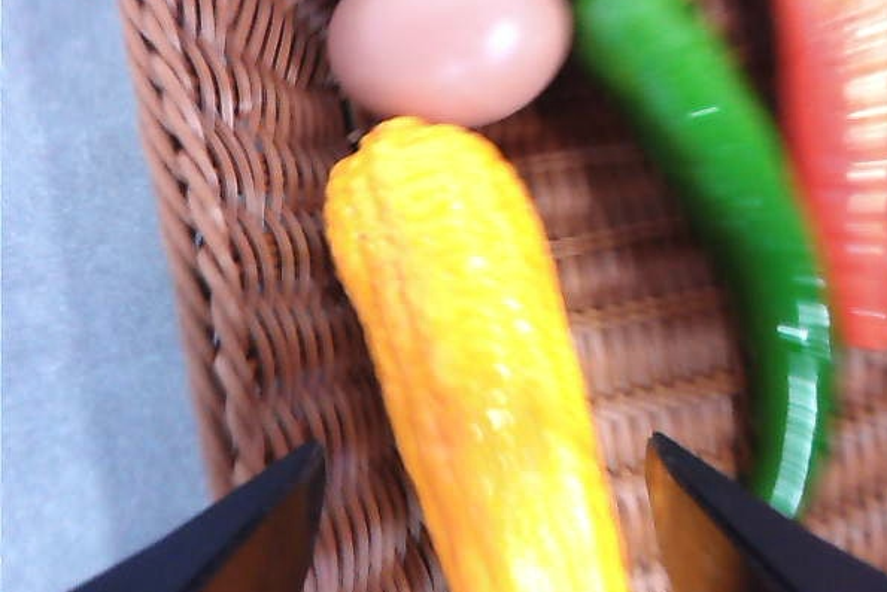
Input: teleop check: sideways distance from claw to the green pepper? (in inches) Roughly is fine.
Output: Around 2 inches right.
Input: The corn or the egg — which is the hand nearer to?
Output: The closer one is the corn.
